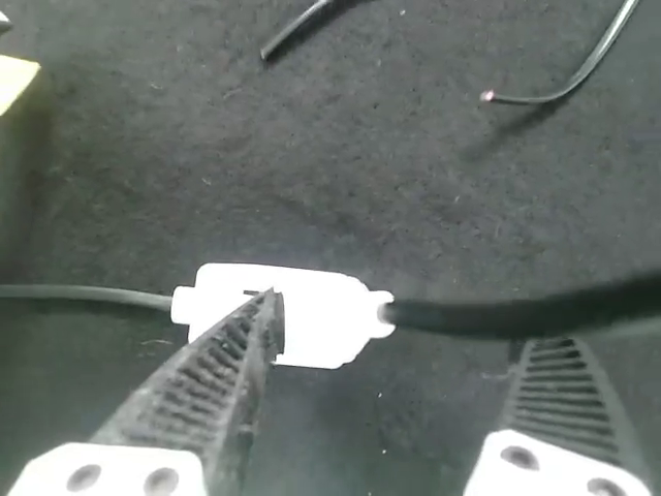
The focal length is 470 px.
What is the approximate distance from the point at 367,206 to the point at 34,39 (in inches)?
5.30

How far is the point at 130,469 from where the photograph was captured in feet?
0.24

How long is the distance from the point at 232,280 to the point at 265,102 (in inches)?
2.73

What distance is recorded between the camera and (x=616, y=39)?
0.612 ft

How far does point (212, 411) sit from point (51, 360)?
0.10 m

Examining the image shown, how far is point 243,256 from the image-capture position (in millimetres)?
164

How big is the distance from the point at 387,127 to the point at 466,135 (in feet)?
0.10

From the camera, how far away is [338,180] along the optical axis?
6.71 inches

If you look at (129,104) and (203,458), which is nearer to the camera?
(203,458)

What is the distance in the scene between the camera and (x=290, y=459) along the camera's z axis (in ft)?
0.51

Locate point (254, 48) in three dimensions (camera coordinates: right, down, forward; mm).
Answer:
(-26, -72, 175)

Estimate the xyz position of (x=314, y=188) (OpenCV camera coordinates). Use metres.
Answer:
(-0.004, -0.019, 0.169)

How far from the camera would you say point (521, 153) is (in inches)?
6.96

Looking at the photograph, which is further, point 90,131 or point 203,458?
point 90,131

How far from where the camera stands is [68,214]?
0.16 meters

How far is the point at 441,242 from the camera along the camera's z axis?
17.0 cm

